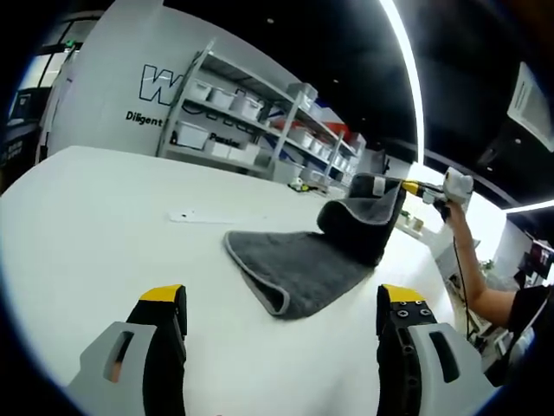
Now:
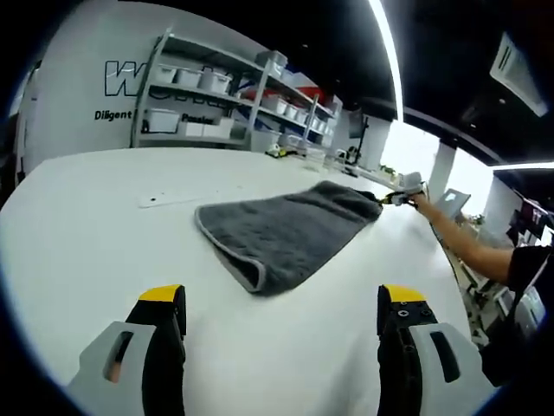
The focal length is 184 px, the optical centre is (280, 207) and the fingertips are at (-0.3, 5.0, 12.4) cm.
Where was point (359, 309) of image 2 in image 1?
[364, 340]
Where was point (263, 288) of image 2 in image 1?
[285, 312]
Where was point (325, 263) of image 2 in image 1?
[338, 297]
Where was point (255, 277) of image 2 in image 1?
[279, 302]
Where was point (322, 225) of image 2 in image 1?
[338, 263]
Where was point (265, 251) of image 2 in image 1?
[288, 280]
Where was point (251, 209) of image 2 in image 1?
[277, 241]
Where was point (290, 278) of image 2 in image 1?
[307, 307]
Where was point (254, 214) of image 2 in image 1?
[279, 246]
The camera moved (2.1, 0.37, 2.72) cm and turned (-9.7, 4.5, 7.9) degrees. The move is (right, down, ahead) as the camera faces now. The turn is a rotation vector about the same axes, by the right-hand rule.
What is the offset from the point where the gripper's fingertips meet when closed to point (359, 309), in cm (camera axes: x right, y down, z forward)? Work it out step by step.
Same point in image 1: (364, 340)
Lens distortion: too large to triangulate
Depth ≈ 17.6 cm
Right of the camera ≈ 9.2 cm
Down from the camera ≈ 11.9 cm
Offset = (right, down, depth) - fingertips = (9.2, 11.9, 17.6) - (-0.3, 5.0, 12.4) = (9.5, 6.9, 5.2) cm
Between the fingers? no
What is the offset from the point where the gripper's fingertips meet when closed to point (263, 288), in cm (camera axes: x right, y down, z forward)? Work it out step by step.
Same point in image 1: (285, 312)
Lens distortion: too large to triangulate
Depth ≈ 17.3 cm
Right of the camera ≈ -1.7 cm
Down from the camera ≈ 8.1 cm
Offset = (right, down, depth) - fingertips = (-1.7, 8.1, 17.3) - (-0.3, 5.0, 12.4) = (-1.4, 3.1, 4.9) cm
Between the fingers? no
